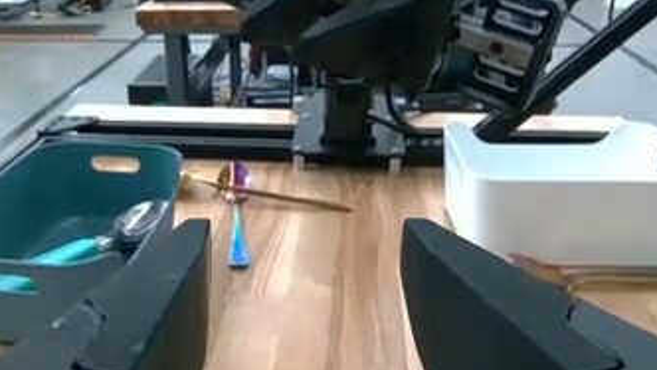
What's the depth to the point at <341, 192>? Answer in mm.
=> Maybe 680 millimeters.
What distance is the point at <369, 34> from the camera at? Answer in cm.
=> Around 28.2 centimeters.
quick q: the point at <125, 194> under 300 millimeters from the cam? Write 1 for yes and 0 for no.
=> 0
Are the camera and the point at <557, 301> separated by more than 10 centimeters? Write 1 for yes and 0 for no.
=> 0
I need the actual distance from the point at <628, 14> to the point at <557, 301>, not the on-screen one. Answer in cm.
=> About 68.1 centimeters.
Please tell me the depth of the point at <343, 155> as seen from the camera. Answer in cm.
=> Roughly 72.8 centimeters.
